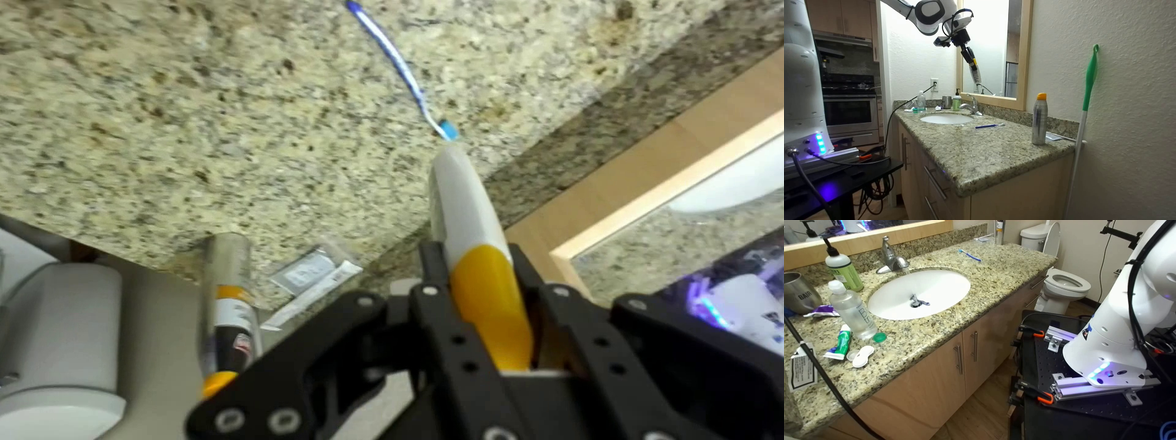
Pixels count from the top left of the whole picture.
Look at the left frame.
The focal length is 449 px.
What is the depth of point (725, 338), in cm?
10.6
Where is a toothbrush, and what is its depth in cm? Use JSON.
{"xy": [397, 63], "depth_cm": 41.4}
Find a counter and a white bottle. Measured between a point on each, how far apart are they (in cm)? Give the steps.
Counter: pixel (183, 140), depth ≈ 43.0 cm
White bottle: pixel (462, 202), depth ≈ 16.5 cm
Gap across the image ≈ 23.5 cm
Depth gap = 43.0 - 16.5 = 26.5 cm
Straight-line distance = sqrt(gap across the image^2 + depth gap^2) = sqrt(23.5^2 + 26.5^2) = 35.4 cm
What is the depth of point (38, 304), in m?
1.049
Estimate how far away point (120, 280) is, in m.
1.230
